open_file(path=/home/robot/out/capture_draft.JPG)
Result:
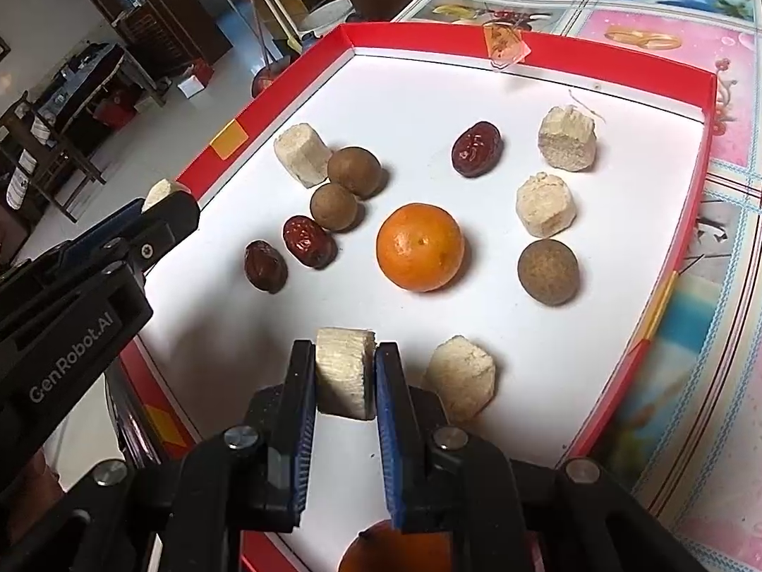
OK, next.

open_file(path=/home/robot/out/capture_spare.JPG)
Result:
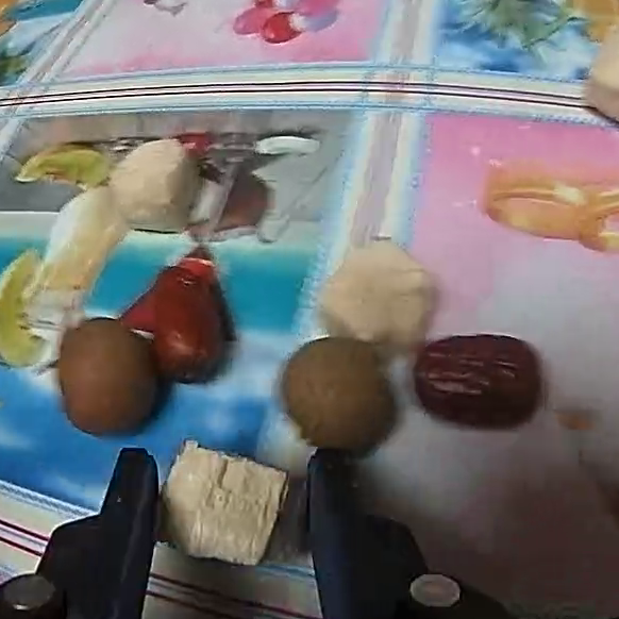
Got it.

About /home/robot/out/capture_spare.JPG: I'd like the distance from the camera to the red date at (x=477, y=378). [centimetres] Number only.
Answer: 11.6
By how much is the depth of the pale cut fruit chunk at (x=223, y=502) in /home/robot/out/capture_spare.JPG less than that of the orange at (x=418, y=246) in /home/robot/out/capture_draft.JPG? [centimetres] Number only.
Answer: 4.3
